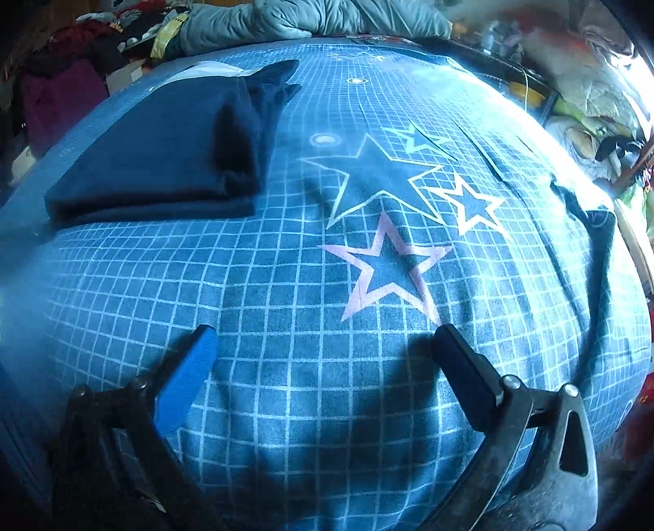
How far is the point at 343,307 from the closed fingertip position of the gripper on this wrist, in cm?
2.1

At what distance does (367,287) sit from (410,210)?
0.206 feet

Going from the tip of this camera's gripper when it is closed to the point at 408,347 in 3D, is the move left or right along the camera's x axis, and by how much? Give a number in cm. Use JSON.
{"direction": "right", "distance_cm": 3.9}

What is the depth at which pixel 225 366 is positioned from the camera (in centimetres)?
10.3

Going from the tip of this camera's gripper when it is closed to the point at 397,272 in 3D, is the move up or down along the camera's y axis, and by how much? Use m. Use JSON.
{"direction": "up", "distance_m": 0.033}

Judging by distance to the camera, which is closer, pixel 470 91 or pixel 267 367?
pixel 267 367

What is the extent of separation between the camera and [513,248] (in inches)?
5.30

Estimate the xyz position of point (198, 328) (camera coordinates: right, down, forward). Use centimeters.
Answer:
(-5.5, 2.8, 10.0)

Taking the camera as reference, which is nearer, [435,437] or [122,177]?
[435,437]

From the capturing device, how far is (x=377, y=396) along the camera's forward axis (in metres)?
0.097

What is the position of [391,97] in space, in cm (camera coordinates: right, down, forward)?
(9.3, -22.6, 27.7)

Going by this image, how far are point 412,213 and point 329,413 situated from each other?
122mm

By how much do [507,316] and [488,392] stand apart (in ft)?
0.231

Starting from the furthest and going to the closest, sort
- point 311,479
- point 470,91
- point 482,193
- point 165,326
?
point 470,91 → point 482,193 → point 165,326 → point 311,479

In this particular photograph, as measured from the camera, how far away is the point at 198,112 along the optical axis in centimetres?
17.5

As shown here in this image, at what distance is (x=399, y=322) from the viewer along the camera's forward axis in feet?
0.377

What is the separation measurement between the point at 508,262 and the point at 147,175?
26.4 cm

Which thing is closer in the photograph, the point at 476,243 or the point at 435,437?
the point at 435,437

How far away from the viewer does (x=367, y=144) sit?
0.195 m

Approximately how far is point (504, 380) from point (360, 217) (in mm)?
117

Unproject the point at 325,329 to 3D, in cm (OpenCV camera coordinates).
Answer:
(0.1, 2.9, 11.3)

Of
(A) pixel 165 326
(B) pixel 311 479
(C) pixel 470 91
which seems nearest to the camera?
(B) pixel 311 479

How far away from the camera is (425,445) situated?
0.083 m

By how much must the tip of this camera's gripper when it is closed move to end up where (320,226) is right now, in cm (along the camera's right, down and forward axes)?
(-0.2, -5.9, 1.8)

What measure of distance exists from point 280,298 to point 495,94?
0.616m

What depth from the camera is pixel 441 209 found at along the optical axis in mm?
152

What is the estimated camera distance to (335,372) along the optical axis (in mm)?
103
